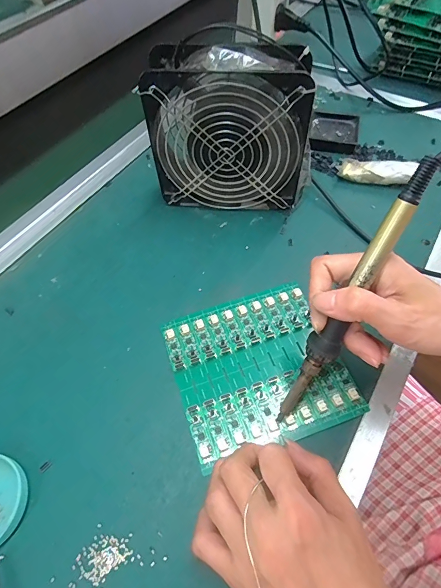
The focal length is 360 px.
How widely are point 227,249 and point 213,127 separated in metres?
0.120

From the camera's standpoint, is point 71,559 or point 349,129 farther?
point 349,129

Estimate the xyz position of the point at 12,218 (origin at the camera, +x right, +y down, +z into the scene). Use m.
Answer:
(-0.386, -0.141, 0.666)

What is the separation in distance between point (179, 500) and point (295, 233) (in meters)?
0.278

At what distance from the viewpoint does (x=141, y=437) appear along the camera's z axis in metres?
0.284

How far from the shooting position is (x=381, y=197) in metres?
0.421

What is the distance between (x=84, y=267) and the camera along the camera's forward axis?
14.78 inches

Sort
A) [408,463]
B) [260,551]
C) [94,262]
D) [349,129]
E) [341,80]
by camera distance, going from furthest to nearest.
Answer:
[341,80] > [349,129] > [408,463] > [94,262] > [260,551]

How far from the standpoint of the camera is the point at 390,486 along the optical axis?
418 mm

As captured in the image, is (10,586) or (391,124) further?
(391,124)

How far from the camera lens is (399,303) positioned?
8.82 inches

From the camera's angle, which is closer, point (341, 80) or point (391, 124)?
point (391, 124)

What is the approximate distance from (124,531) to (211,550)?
0.231ft

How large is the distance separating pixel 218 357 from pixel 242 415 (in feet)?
0.177

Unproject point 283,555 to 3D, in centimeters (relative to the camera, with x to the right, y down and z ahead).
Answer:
(3.4, 14.0, 19.3)

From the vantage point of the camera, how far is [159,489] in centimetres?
26.5

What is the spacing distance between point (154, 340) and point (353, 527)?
0.674 ft

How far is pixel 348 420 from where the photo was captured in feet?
0.934

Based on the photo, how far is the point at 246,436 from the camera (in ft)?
0.916

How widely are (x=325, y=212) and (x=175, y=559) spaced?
35.2 cm

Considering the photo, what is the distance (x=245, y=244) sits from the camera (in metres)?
0.389

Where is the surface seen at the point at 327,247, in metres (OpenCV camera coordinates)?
(0.115, -0.050, 0.383)

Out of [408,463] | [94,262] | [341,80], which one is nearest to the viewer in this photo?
[94,262]
